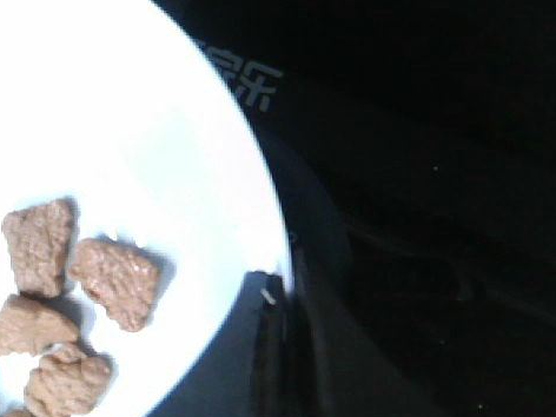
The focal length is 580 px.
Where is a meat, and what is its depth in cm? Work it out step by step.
Pixel: (118, 277)
Edges: (104, 306), (124, 246)
Apparent span = sqrt((124 - 104)^2 + (306 - 246)^2) = 63 px
Physical span: about 1.5 cm
Distance = focal length * physical span / apparent span = 580 * 1.5 / 63 = 13.8 cm
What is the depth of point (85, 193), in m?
0.15
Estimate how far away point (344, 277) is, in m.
0.16
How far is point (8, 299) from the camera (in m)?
0.15
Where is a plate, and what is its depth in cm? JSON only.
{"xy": [52, 85], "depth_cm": 14.5}
